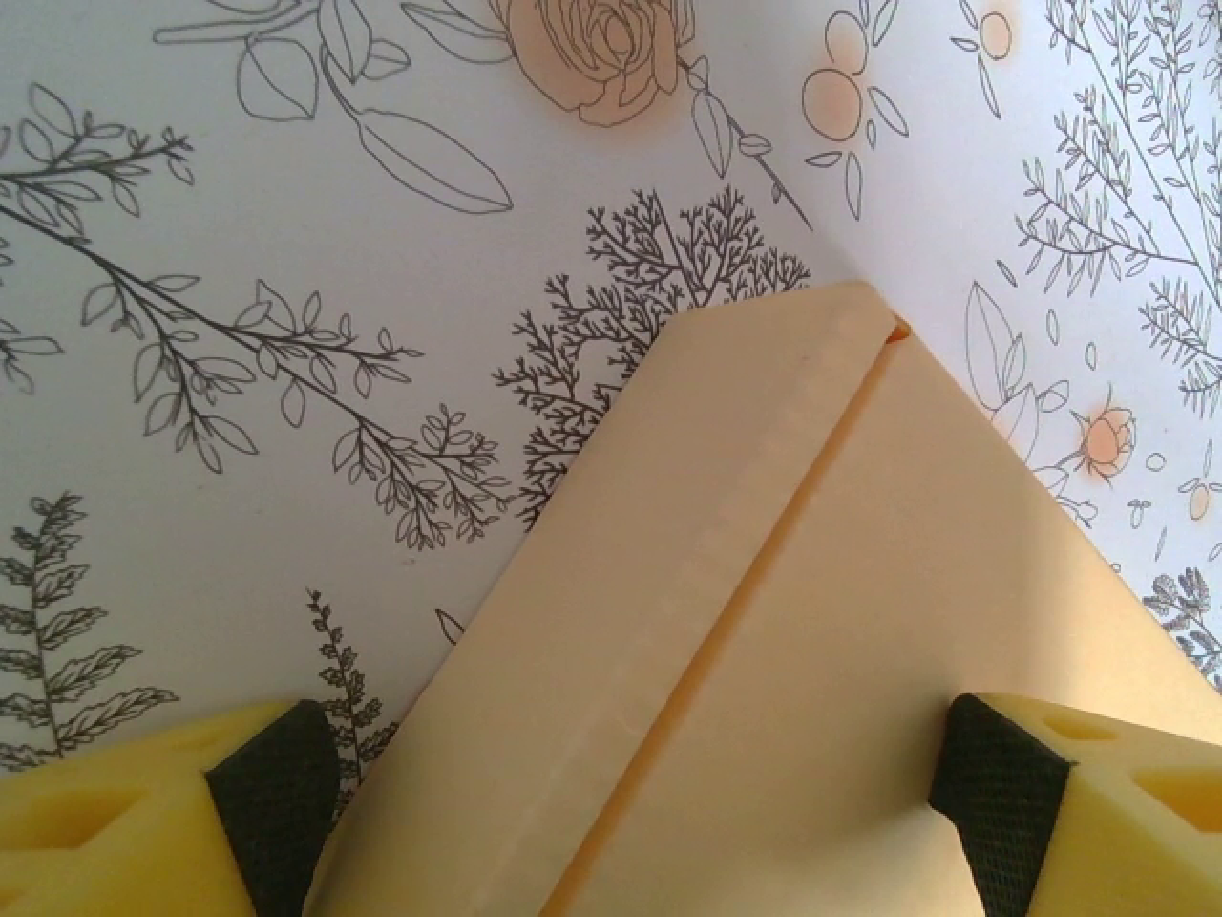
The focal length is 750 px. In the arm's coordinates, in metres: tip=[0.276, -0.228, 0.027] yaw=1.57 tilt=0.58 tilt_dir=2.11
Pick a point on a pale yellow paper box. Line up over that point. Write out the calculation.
Pale yellow paper box: at (680, 721)
Where the gripper would land: (631, 731)
Gap right in the image ≈ -0.004 m
Gap up in the image ≈ 0.011 m
Image right, in the arm's axes = (cos(yaw), sin(yaw)) = (cos(1.57), sin(1.57)) = (0.001, 1.000)
Image up, in the arm's axes = (-sin(yaw), cos(yaw)) = (-1.000, 0.001)
Move = gap right * image right + gap up * image up = -0.004 * (0.001, 1.000) + 0.011 * (-1.000, 0.001) = (-0.011, -0.004) m
Goal = tip + move = (0.276, -0.228) + (-0.011, -0.004) = (0.265, -0.232) m
Distance to move = sqrt((-0.011)^2 + (-0.004)^2) = 0.012 m
Lined up already (within 0.02 m)? 0.012 < 0.02, so yes
